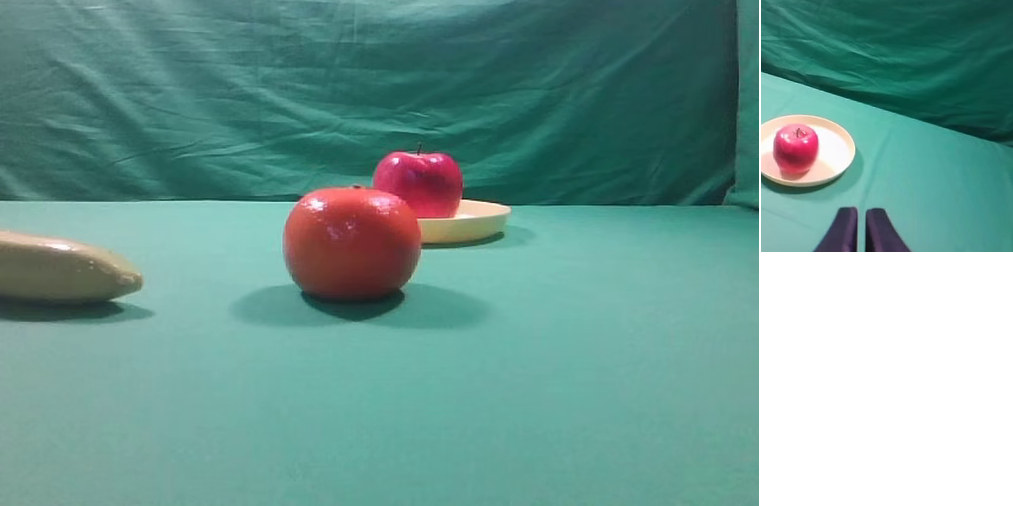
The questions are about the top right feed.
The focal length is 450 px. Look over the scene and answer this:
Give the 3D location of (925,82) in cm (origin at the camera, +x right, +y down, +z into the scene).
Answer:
(6.2, -6.9, 73.6)

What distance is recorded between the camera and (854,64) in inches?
29.67

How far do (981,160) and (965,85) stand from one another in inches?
4.70

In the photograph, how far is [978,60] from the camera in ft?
2.275

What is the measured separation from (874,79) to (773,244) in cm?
35.0

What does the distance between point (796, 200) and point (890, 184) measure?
0.136 meters

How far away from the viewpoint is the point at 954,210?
2.010 feet

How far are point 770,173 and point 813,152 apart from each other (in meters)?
0.066

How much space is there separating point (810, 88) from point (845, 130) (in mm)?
124

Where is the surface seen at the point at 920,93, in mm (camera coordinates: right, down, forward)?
(55, -54, 748)

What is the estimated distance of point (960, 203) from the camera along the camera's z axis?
2.055 ft

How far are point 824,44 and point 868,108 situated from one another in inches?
5.15

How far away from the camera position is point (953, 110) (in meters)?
0.749

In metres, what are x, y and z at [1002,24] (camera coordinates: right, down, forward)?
(0.160, -0.141, 0.656)

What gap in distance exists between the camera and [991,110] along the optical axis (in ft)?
2.401

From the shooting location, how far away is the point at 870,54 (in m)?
0.737

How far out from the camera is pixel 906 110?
77.1 cm

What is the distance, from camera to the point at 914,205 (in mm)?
604
